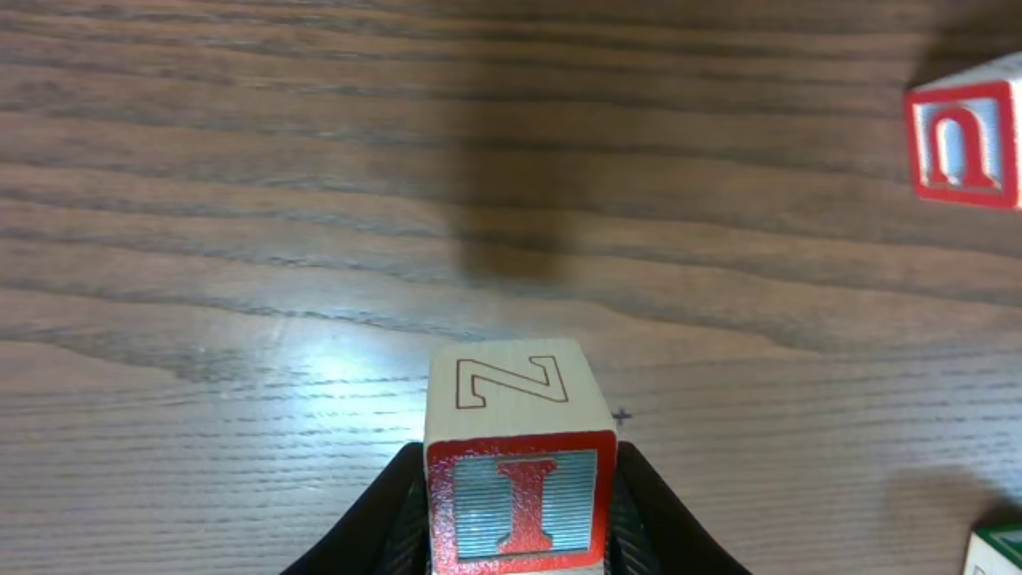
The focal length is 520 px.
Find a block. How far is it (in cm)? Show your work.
Position in the image: (519, 441)
Opposite edges: (425, 457), (615, 457)
Size in the image = 615 - 425 = 190 px
Actual size ~ 2.9 cm
Distance = focal length * actual size / size in the image = 520 * 2.9 / 190 = 7.9 cm
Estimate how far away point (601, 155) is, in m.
0.138
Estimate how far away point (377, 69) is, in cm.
12.9
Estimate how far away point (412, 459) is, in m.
0.085
